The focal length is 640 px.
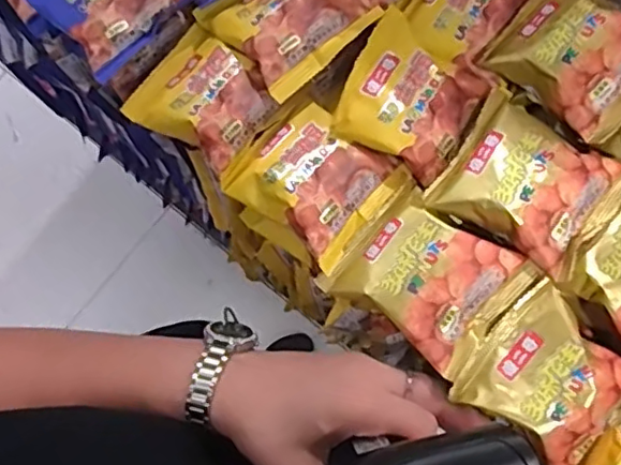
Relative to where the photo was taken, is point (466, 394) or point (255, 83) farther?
point (255, 83)

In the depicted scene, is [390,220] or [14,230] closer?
[390,220]

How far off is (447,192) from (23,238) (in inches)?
55.20

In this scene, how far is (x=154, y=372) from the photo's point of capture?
380 millimetres

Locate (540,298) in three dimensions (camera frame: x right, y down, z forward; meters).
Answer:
(0.129, 0.037, 0.358)

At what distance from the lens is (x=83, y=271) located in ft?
5.018

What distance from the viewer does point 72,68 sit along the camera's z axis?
45.8 cm

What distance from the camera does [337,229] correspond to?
372 mm

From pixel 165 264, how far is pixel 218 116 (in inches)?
47.41

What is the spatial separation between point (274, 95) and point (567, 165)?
6.84 inches

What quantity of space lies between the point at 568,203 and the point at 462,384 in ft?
0.384

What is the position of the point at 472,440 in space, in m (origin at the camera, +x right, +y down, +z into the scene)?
(0.075, 0.096, 0.294)

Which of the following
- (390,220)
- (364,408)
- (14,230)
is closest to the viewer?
(364,408)

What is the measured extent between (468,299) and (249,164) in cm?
14.9

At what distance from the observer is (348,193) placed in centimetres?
37.6

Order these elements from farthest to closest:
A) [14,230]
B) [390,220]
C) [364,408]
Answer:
[14,230]
[390,220]
[364,408]

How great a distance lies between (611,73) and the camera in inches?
14.38

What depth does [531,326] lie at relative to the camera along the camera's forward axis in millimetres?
356

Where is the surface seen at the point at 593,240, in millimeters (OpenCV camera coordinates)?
(162, 5, 366)

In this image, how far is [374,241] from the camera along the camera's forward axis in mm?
374

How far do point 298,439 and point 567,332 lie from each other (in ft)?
0.519

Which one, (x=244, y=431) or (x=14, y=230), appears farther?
(x=14, y=230)

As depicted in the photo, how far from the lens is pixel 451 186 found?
372 mm
